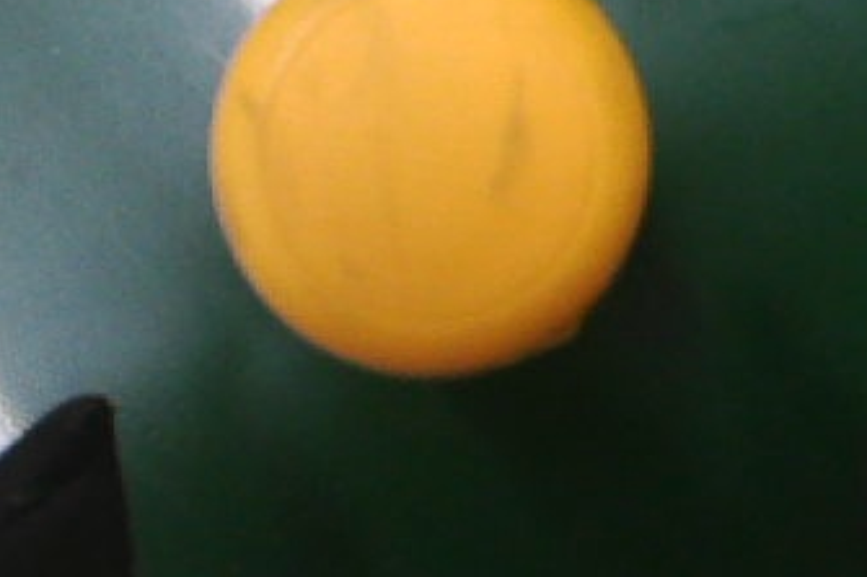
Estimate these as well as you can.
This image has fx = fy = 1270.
To be in line with the yellow button near (433, 120), the fingertips should slide 8 mm left.
Along where the gripper points, the separation between its tips and the yellow button near (433, 120) is 8 mm.
